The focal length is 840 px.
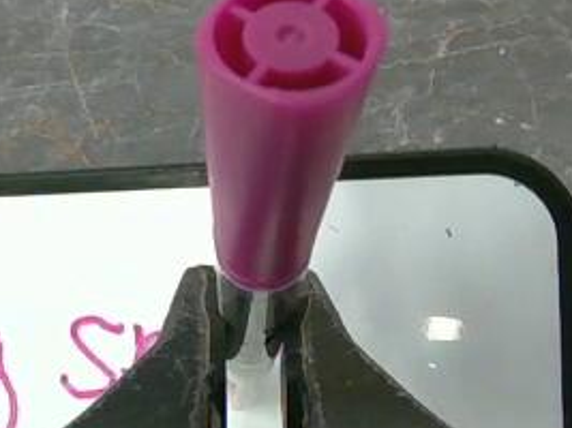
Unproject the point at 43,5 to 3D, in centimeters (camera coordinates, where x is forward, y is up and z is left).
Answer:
(43.0, 10.9, 12.6)

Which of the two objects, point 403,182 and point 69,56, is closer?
point 403,182

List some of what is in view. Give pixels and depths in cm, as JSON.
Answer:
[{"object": "pink cap", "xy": [281, 133], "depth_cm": 6.1}]

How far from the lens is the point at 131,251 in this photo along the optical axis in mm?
207

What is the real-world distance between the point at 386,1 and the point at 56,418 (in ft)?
0.79

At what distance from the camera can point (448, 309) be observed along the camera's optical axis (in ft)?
0.62

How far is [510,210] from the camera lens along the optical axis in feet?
0.60

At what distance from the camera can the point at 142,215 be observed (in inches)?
8.02

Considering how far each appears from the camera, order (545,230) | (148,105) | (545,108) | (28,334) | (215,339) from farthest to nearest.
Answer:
1. (148,105)
2. (545,108)
3. (28,334)
4. (545,230)
5. (215,339)

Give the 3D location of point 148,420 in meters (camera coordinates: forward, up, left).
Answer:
(0.088, -0.022, 0.014)

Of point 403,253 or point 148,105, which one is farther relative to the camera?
point 148,105

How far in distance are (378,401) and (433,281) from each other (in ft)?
0.33

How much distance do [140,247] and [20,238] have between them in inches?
1.31

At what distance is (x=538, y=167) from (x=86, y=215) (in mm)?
108

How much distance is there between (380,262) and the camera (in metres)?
0.19

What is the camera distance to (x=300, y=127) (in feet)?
0.20

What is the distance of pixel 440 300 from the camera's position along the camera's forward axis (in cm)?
19.0

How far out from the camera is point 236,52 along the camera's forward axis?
0.197 ft
